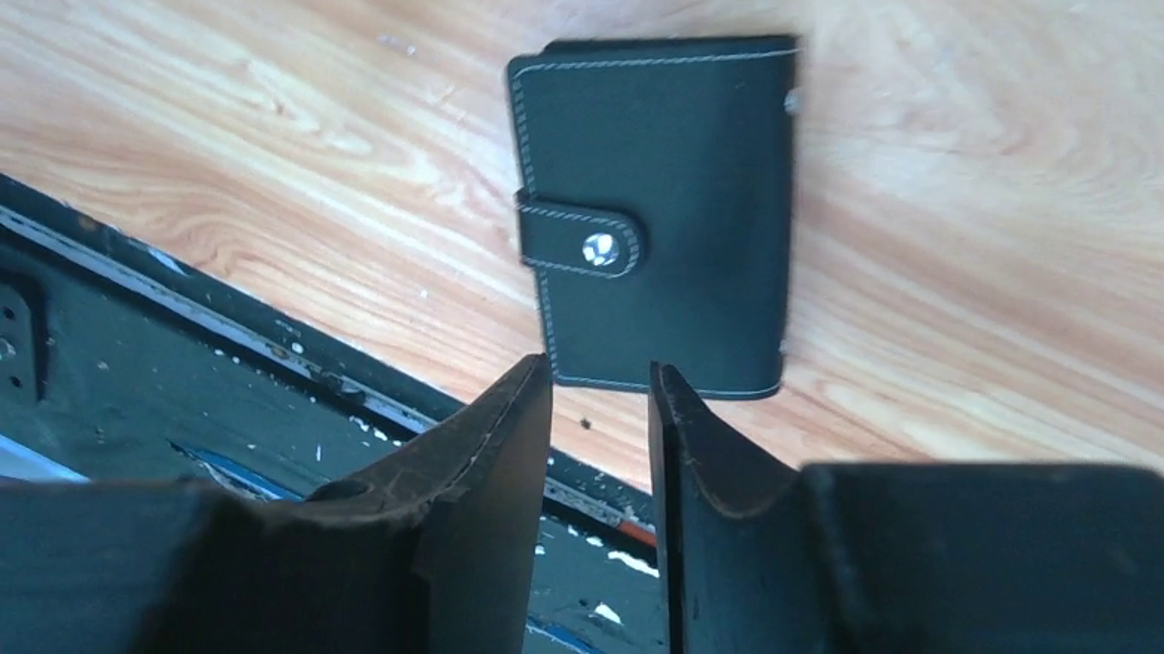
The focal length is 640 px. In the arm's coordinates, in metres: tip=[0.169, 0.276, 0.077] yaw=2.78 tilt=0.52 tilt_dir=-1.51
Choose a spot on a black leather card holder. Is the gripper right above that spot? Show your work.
Black leather card holder: at (653, 119)
Going straight down, the gripper lands at: (639, 295)
Gap right in the picture: about 0.004 m
Gap up in the picture: about 0.052 m
Picture right, in the arm's axes = (cos(yaw), sin(yaw)) = (cos(2.78), sin(2.78)) = (-0.935, 0.354)
Picture up, in the arm's axes = (-sin(yaw), cos(yaw)) = (-0.354, -0.935)
Move = gap right * picture right + gap up * picture up = 0.004 * (-0.935, 0.354) + 0.052 * (-0.354, -0.935) = (-0.022, -0.047) m
Target = tip + move = (0.169, 0.276) + (-0.022, -0.047) = (0.147, 0.229) m
Length of the move = sqrt((-0.022)^2 + (-0.047)^2) = 0.052 m
Lined up (within 0.02 m)? 0.052 >= 0.02, so no
